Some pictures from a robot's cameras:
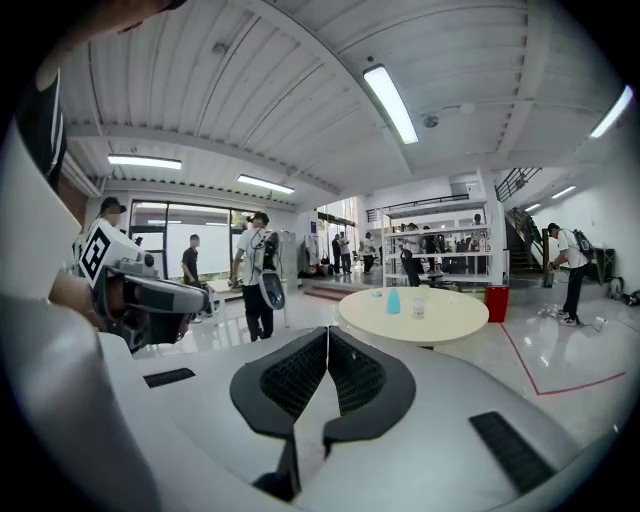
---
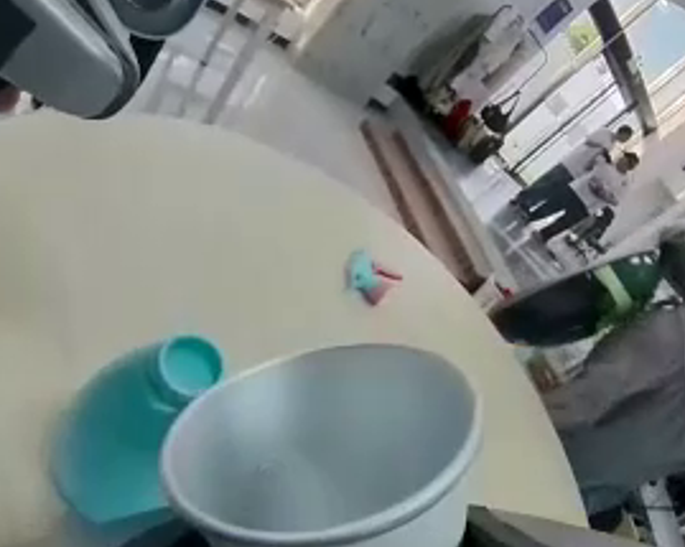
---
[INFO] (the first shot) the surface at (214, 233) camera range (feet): 12
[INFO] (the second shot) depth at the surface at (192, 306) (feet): 1
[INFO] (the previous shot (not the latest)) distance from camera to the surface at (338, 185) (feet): 12
